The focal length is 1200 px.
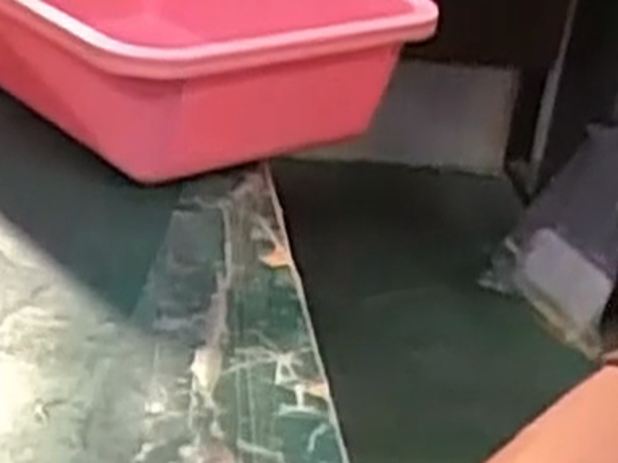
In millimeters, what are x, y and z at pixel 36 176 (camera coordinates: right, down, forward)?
(-144, -29, 627)

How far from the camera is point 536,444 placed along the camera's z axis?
13.54 inches

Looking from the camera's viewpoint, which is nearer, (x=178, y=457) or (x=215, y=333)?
(x=178, y=457)

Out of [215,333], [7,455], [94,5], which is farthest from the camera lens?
[94,5]

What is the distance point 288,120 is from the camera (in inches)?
26.80

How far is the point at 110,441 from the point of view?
0.440 metres

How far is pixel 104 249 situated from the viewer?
0.577 meters

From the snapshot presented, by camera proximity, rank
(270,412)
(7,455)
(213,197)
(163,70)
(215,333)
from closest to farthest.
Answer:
1. (7,455)
2. (270,412)
3. (215,333)
4. (163,70)
5. (213,197)

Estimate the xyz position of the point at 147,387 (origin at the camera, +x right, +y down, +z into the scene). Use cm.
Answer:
(-6.4, 6.2, 47.2)

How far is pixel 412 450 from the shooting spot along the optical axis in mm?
1745

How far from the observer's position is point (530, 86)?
2.925 meters

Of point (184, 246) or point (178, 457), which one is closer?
point (178, 457)

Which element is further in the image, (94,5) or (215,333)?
(94,5)

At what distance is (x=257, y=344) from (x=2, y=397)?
0.114 m

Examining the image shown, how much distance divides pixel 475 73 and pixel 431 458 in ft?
3.344

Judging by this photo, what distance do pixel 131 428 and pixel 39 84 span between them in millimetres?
261

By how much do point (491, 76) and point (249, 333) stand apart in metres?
2.167

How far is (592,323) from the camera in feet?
6.987

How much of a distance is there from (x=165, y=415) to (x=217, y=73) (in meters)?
0.210

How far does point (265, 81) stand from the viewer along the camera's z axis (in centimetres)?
63.9

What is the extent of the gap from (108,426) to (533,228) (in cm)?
187.0

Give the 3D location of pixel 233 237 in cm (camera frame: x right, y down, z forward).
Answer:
(-3.8, 0.3, 60.2)

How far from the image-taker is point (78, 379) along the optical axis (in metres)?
0.473
